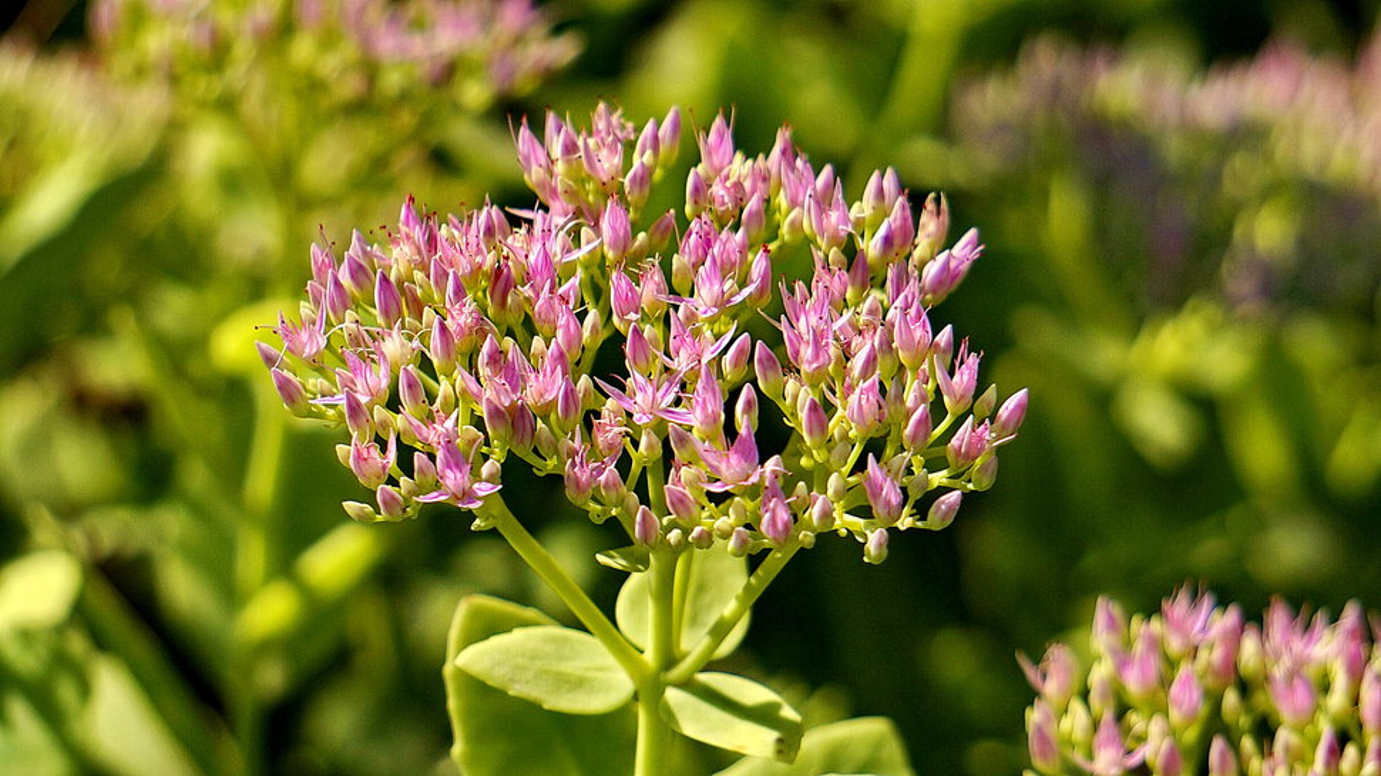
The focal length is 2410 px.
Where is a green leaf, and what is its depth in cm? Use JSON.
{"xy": [550, 669], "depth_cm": 32.4}
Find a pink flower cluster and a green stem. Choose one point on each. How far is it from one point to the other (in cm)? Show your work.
Pink flower cluster: pixel (659, 345), depth ≈ 32.1 cm
Green stem: pixel (564, 587), depth ≈ 32.2 cm
Offset across the image ≈ 3.5 cm
Depth offset = 32.2 - 32.1 = 0.1 cm
Total distance = √(offset across the image² + depth offset²) = √(3.5² + 0.1²) = 3.5 cm
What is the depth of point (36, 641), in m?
0.419
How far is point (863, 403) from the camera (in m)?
0.313
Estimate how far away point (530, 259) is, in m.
0.324
